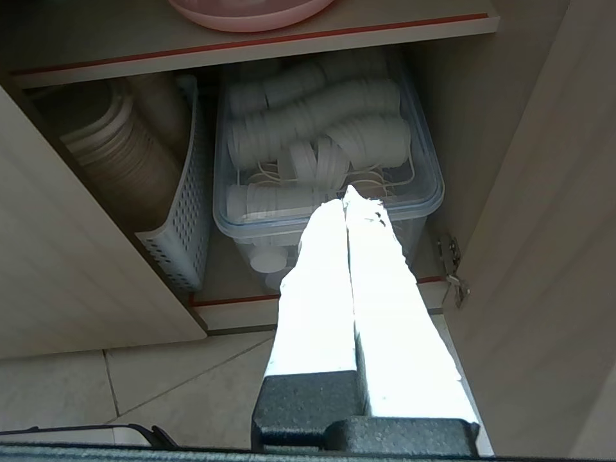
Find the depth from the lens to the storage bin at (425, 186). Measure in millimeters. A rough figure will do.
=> 527
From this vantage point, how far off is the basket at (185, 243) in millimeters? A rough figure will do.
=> 646
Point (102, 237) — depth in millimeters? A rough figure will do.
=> 438
